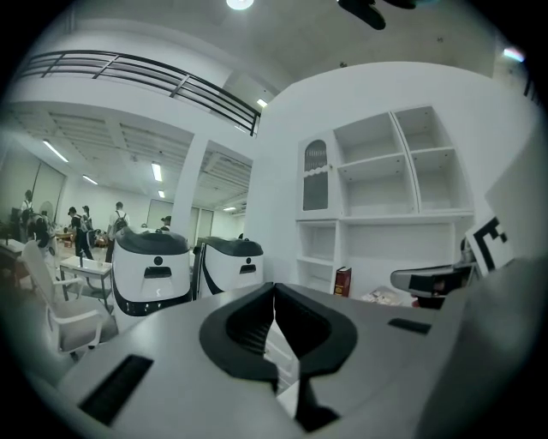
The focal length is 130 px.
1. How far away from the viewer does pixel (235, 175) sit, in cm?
Approximately 315.1 cm.
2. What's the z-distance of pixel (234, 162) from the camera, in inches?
Maybe 102.6 in.
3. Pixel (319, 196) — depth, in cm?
Looks like 80.4 cm.
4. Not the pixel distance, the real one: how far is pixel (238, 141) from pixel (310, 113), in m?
Roughly 1.216 m.
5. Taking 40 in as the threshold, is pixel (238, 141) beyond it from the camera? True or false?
true
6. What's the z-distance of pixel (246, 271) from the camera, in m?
1.088 m.
